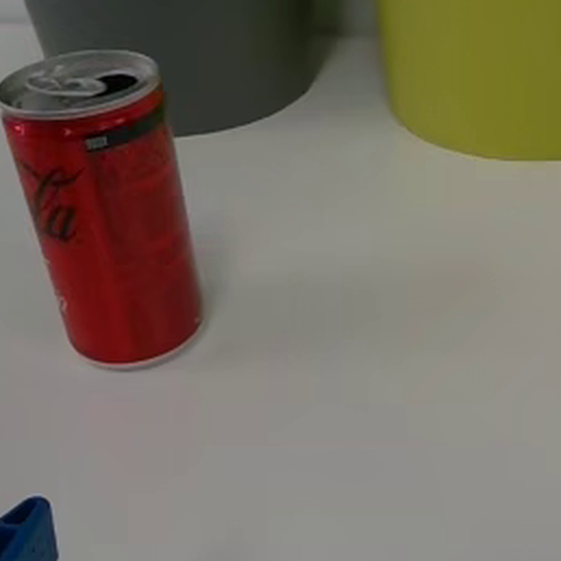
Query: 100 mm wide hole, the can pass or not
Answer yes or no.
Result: Yes
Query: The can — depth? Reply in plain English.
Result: It's 264 mm away.
